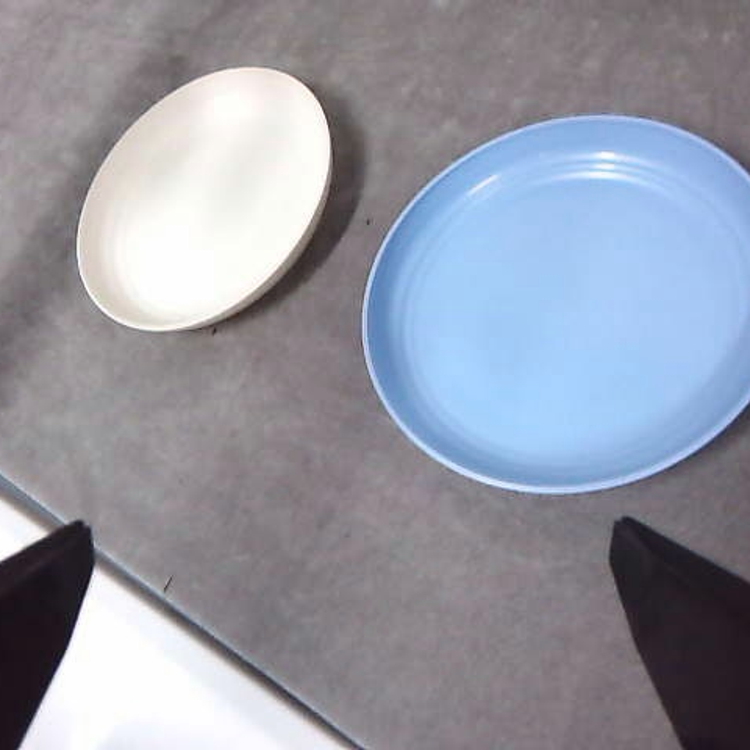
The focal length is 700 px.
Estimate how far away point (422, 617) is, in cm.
33.9
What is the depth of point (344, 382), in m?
0.402
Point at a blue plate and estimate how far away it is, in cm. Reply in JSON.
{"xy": [572, 307], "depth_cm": 35.6}
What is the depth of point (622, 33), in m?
0.404
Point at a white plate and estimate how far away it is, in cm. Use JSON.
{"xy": [208, 196], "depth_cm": 49.8}
